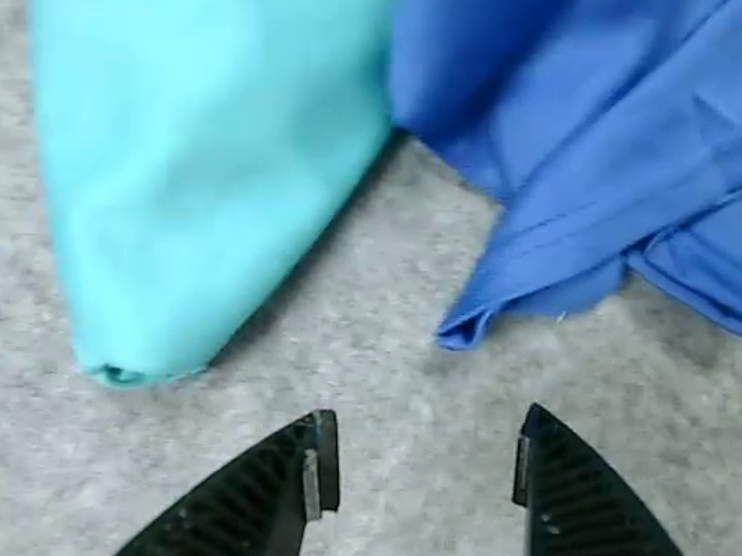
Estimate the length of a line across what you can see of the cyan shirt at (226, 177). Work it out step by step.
Actual size: about 8.2 cm
Edge pixels: (44, 177), (360, 177)
Apparent size = 360 - 44 = 316 px
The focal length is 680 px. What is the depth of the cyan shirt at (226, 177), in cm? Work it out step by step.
Depth = focal length * actual size / apparent size = 680 * 8.2 / 316 = 17.6 cm
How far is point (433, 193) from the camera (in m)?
0.205
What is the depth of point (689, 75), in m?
0.180
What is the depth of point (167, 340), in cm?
17.9
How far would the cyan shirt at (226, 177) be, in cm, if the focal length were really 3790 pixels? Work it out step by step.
Depth = focal length * actual size / apparent size = 3790 * 8.2 / 316 = 98.3 cm
